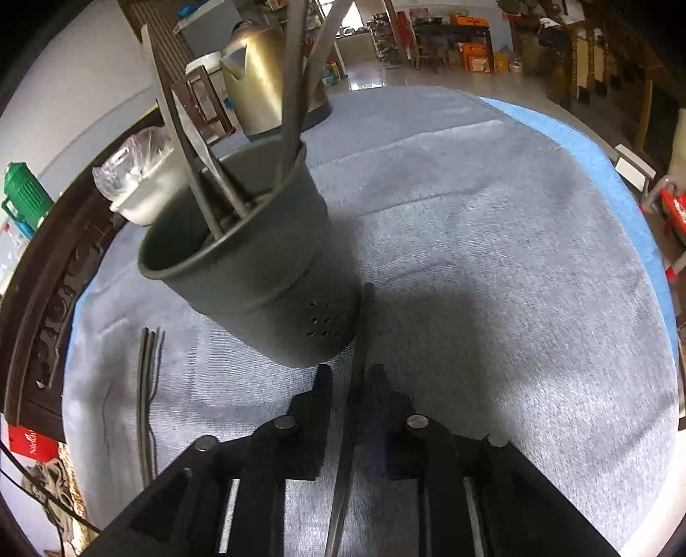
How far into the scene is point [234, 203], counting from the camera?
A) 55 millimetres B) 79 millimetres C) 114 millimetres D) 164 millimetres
C) 114 millimetres

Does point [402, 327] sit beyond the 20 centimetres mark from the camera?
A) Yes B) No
B) No

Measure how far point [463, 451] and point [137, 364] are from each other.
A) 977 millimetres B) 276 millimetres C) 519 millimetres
B) 276 millimetres

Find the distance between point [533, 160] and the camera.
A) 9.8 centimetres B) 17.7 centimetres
B) 17.7 centimetres

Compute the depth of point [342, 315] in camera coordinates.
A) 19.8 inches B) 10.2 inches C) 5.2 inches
C) 5.2 inches

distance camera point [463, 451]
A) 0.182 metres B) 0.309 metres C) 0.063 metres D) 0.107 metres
C) 0.063 metres

